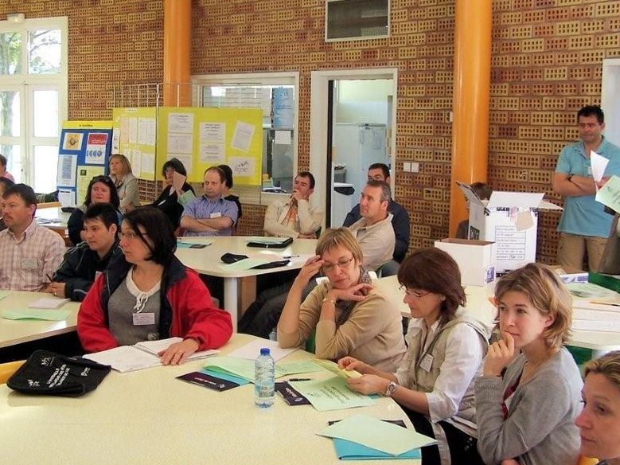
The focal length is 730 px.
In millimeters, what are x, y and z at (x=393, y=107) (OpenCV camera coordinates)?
(872, -1301, 7620)

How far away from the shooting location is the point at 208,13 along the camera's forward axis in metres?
8.79

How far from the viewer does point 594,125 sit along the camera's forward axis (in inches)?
224

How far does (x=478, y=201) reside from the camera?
182 inches

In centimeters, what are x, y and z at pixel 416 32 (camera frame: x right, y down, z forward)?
(106, -198, 722)

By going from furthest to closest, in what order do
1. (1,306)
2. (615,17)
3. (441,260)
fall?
(615,17)
(1,306)
(441,260)

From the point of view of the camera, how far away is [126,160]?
857cm

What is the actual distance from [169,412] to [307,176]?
471 cm

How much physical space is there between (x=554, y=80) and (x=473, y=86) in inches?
27.2

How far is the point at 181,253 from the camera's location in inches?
216

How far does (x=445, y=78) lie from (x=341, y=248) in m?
4.43

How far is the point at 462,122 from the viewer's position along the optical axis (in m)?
6.65

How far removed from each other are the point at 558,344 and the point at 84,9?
9.12 metres

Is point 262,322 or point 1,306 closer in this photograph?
point 1,306

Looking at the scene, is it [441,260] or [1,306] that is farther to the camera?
[1,306]

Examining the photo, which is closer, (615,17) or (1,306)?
(1,306)

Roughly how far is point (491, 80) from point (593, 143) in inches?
52.1

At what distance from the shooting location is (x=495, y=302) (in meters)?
2.45

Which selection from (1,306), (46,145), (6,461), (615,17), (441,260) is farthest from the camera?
(46,145)

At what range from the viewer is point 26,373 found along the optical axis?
251cm

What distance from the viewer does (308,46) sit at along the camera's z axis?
803cm

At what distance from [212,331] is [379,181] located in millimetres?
2578

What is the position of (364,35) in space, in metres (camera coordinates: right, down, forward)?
(0.57, -2.05, 7.58)
